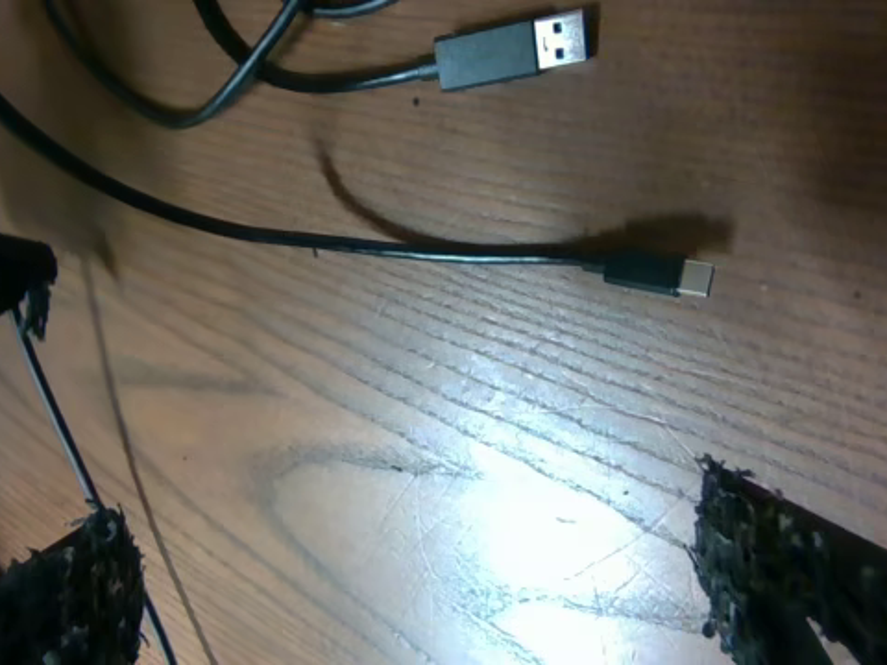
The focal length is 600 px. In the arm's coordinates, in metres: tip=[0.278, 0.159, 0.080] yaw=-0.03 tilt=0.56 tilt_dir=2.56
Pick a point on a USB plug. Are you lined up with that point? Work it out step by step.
USB plug: pixel (509, 52)
Spot straight below the gripper: (544, 408)
Error right in the picture ~ -0.011 m
Error up in the picture ~ 0.098 m
Picture right, in the arm's axes = (cos(yaw), sin(yaw)) = (cos(-0.03), sin(-0.03)) = (1.000, -0.030)
Picture up, in the arm's axes = (-sin(yaw), cos(yaw)) = (0.030, 1.000)
Move = error right * picture right + error up * picture up = -0.011 * (1.000, -0.030) + 0.098 * (0.030, 1.000) = (-0.008, 0.098) m
Target = tip + move = (0.278, 0.159) + (-0.008, 0.098) = (0.270, 0.257) m
Length of the move = sqrt((-0.008)**2 + 0.098**2) = 0.098 m
Lined up (within 0.02 m)? 0.098 >= 0.02, so no
